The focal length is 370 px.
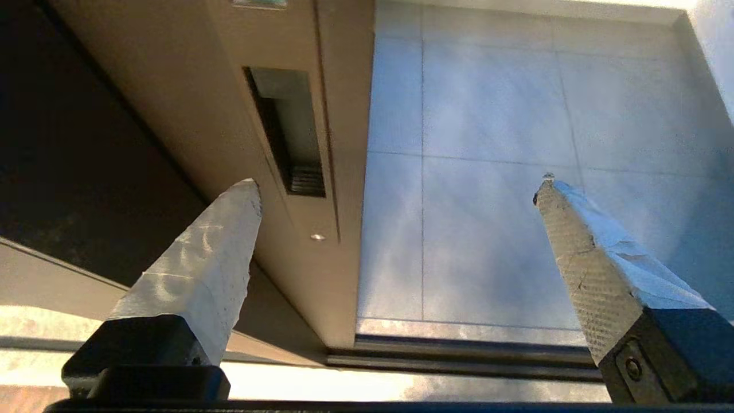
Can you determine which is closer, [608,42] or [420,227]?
[420,227]

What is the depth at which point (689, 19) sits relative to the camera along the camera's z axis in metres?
1.676

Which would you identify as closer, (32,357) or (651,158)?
(32,357)

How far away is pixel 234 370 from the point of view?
105.6 cm

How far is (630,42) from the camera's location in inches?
65.81

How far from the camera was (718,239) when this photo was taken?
1323 millimetres

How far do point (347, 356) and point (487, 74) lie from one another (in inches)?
48.85

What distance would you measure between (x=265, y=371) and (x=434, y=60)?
1336 millimetres

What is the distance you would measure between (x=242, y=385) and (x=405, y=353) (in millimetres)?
474

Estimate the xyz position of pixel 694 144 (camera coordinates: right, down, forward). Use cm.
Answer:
(131.4, -27.7, 147.5)

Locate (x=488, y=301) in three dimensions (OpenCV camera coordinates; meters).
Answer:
(0.392, 0.284, 1.202)

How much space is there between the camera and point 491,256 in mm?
1261

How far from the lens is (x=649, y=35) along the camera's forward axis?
1696 millimetres

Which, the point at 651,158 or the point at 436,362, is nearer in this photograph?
the point at 436,362

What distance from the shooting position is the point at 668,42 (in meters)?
1.686

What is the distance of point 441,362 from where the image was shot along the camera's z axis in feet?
3.595

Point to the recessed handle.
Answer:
(289, 132)

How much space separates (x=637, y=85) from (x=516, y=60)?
0.529 m
